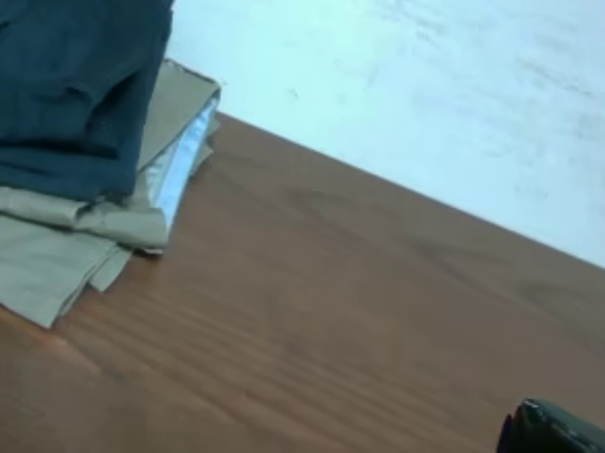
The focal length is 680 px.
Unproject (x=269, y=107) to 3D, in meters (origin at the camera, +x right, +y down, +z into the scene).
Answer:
(-0.031, -0.107, 0.607)

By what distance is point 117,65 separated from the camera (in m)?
0.429

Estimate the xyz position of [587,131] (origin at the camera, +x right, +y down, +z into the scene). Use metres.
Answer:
(0.235, -0.081, 0.614)

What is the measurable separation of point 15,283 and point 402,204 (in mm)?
370

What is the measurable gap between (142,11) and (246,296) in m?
0.220

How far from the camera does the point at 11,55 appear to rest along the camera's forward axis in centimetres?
39.5

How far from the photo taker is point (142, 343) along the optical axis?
1.120 feet

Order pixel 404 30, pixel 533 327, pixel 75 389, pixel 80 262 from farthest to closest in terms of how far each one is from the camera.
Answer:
pixel 404 30
pixel 533 327
pixel 80 262
pixel 75 389

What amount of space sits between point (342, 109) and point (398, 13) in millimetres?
93

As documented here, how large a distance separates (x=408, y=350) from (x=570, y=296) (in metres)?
0.226

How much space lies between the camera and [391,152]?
24.71 inches

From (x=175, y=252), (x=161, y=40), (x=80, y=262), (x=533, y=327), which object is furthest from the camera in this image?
(x=533, y=327)

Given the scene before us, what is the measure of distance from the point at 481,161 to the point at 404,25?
0.142 metres

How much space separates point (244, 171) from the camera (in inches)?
21.19

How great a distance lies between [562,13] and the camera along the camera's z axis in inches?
22.13

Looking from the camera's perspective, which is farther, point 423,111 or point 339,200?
point 423,111

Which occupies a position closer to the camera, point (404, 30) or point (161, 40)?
point (161, 40)

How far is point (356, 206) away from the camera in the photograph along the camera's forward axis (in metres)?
0.571

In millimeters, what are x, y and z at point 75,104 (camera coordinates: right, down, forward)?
(-135, -73, 386)

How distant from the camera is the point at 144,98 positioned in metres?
0.440

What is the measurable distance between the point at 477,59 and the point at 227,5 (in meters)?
0.211

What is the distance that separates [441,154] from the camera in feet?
2.056

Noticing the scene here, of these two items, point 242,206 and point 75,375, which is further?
point 242,206
